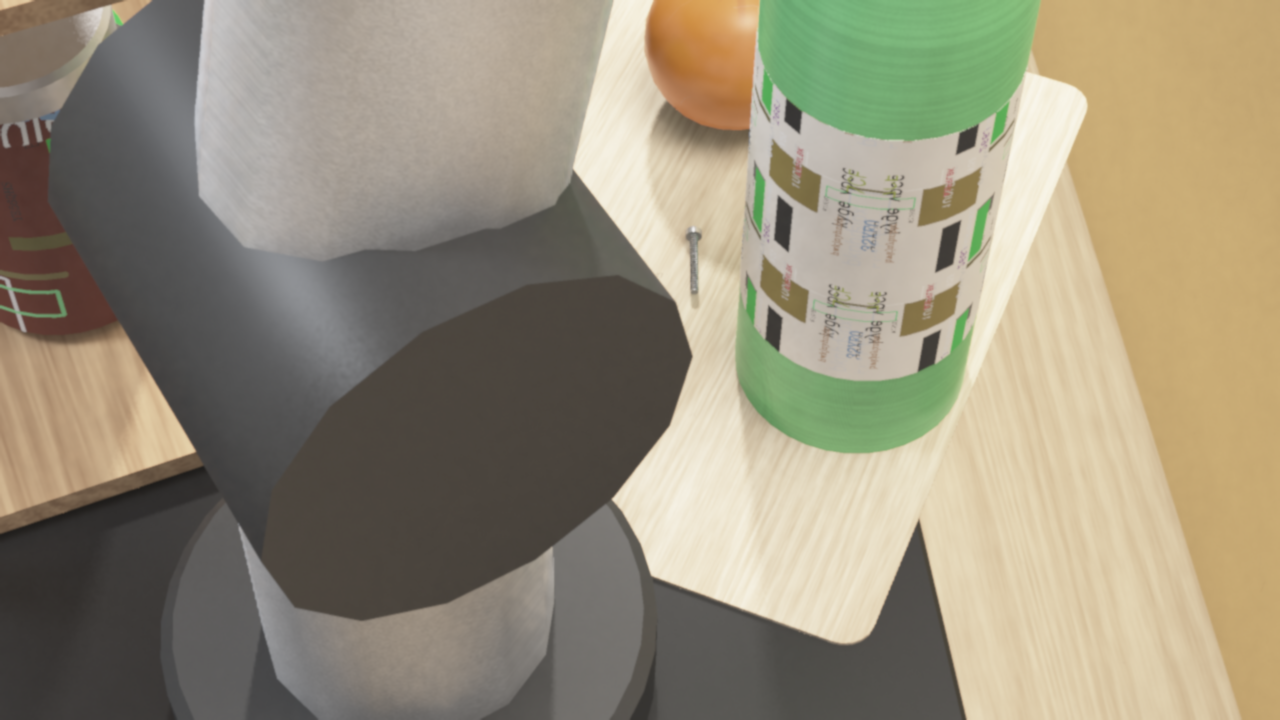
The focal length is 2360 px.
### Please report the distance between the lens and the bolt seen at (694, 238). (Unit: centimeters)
~80.5 centimetres.

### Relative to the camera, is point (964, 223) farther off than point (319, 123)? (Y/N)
Y.

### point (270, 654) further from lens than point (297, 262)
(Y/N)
Y.

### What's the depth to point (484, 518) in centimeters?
~54.6 centimetres.

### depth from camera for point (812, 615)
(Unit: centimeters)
~72.1 centimetres.

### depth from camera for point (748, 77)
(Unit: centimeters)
~79.9 centimetres.

